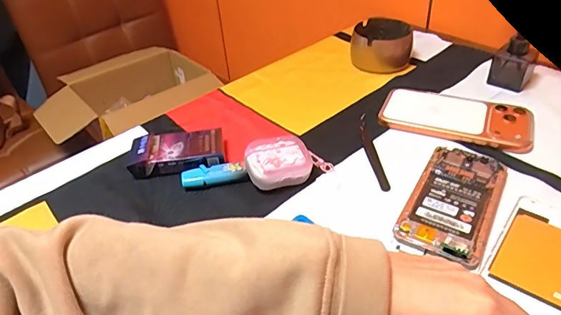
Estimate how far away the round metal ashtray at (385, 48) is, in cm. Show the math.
Edge pixels: (350, 45), (413, 45)
True size across the view ≈ 9.2 cm
Apparent size = 413 − 350 = 63 px
Focal length ≈ 430 px
Depth = focal length × true size ÷ apparent size = 430 × 9.2 ÷ 63 = 62.8 cm
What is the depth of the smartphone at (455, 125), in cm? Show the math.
Edge pixels: (383, 103), (534, 133)
True size across the view ≈ 17.9 cm
Apparent size = √((534 − 383)² + (133 − 103)²) = 154 px
Depth = focal length × true size ÷ apparent size = 430 × 17.9 ÷ 154 = 50.0 cm
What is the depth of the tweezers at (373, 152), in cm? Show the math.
Edge pixels: (360, 117), (385, 192)
True size across the view ≈ 8.6 cm
Apparent size = √((385 − 360)² + (192 − 117)²) = 79 px
Depth = focal length × true size ÷ apparent size = 430 × 8.6 ÷ 79 = 46.8 cm
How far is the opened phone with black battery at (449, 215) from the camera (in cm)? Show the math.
Edge pixels: (475, 153), (435, 254)
True size across the view ≈ 10.1 cm
Apparent size = √((475 − 435)² + (254 − 153)²) = 109 px
Depth = focal length × true size ÷ apparent size = 430 × 10.1 ÷ 109 = 39.8 cm
